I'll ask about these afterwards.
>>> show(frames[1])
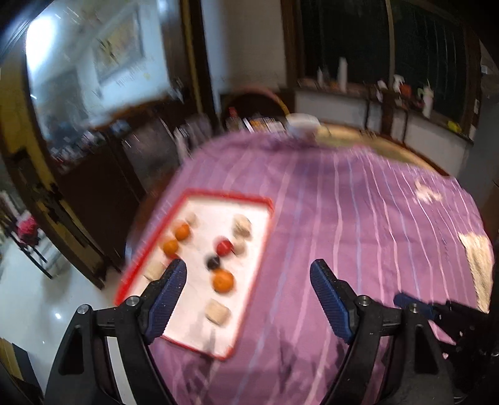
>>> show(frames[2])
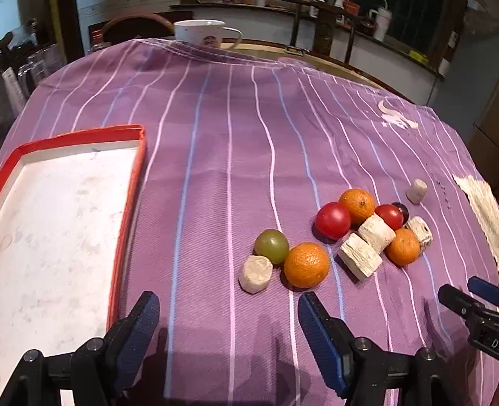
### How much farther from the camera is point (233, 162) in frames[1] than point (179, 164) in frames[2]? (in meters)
0.26

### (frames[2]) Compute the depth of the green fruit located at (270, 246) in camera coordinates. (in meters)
0.17

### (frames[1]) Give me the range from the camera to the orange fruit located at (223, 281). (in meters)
0.26

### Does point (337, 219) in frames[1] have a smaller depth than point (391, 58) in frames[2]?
Yep

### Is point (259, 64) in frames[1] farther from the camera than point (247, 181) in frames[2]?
Yep

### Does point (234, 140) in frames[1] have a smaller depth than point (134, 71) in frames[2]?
Nope

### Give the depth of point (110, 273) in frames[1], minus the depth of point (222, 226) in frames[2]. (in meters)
0.92

